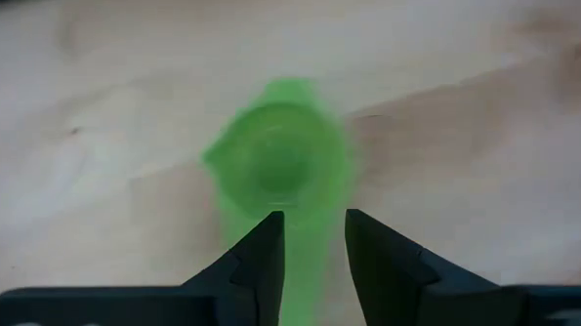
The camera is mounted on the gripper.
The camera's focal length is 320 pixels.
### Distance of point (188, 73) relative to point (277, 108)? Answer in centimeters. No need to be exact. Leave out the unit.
4

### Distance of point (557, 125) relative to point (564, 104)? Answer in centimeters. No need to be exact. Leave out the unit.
1

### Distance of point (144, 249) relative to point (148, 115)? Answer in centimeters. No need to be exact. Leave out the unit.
6

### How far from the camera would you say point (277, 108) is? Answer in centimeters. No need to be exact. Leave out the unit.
15

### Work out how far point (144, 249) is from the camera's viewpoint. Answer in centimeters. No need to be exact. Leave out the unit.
14

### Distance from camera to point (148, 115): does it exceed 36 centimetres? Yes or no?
No

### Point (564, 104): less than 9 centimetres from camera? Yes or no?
No

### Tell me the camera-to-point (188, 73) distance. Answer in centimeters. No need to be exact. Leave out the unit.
15

